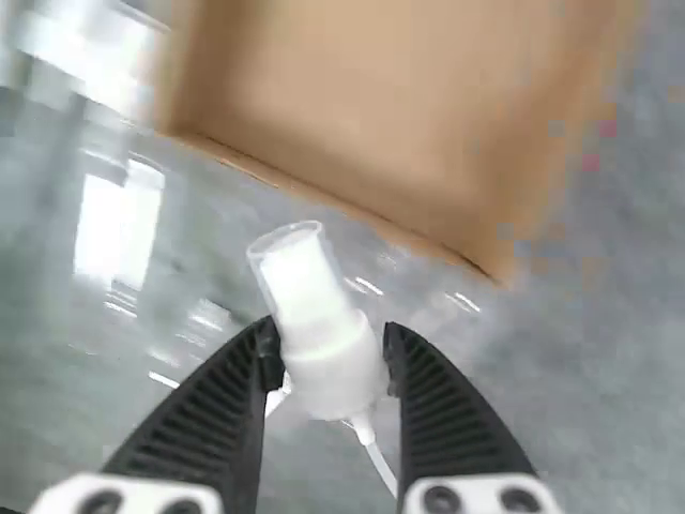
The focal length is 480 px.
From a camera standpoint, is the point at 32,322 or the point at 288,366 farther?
the point at 32,322

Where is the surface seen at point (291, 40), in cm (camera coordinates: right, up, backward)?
(-2.8, 10.2, -22.7)

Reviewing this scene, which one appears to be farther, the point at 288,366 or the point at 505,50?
the point at 505,50

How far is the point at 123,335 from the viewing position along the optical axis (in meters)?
0.253

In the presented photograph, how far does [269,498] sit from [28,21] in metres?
0.271

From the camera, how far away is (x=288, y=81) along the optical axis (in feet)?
0.756

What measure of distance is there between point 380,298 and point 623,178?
0.136 meters

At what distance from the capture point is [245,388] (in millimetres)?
103

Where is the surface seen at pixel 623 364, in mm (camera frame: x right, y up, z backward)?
(148, -58, -265)

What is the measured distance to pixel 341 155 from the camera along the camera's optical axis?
9.44 inches

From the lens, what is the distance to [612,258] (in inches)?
9.91

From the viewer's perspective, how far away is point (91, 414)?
267mm

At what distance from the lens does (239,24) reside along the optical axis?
0.224 meters

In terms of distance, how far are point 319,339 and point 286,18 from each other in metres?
0.170

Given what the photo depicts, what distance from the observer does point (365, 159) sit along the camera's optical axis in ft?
0.789

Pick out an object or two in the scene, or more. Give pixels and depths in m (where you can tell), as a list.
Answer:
- cardboard box (428,107): 0.235 m
- blurred clear bottle (330,359)

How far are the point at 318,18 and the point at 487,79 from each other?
8.5 centimetres
